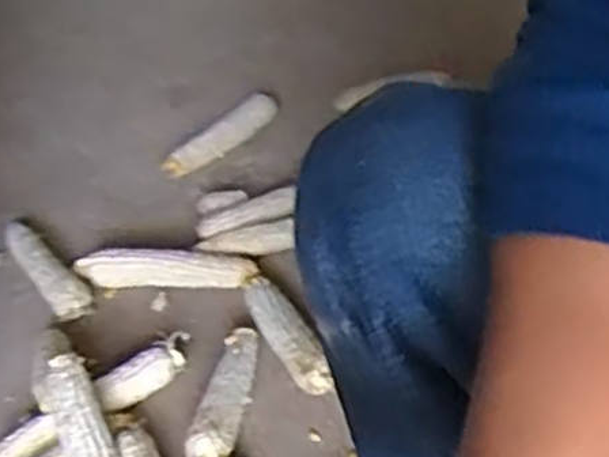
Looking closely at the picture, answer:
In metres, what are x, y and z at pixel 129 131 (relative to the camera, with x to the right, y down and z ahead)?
(-0.229, -0.127, 1.315)

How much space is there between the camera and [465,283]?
1.138ft

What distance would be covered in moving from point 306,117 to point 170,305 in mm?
379

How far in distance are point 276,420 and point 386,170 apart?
0.535 metres

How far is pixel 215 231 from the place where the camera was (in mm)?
1026

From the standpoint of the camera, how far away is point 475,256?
13.59 inches

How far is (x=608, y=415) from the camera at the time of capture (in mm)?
252

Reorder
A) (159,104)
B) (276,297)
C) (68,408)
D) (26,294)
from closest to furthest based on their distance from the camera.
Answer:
(68,408)
(276,297)
(26,294)
(159,104)

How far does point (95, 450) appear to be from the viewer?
2.599 ft

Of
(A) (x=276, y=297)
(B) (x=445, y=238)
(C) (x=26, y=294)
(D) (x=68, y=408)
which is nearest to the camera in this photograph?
(B) (x=445, y=238)

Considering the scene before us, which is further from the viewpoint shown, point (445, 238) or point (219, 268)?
point (219, 268)

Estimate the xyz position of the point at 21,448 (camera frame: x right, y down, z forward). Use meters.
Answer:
(-0.246, 0.194, 0.848)

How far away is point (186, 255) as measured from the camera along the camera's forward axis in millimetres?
999

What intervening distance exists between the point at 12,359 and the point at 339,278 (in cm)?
69.2

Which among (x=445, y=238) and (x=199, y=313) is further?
(x=199, y=313)

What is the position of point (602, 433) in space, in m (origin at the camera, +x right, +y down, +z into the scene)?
(0.084, 0.058, 0.250)

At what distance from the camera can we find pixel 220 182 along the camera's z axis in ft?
3.789

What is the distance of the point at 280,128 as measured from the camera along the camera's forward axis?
3.979 feet

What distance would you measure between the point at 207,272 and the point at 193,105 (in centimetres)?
40.3

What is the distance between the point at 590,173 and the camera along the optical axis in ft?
0.952

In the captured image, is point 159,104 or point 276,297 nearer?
point 276,297

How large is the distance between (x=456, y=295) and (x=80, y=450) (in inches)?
20.85

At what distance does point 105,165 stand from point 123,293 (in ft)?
1.184
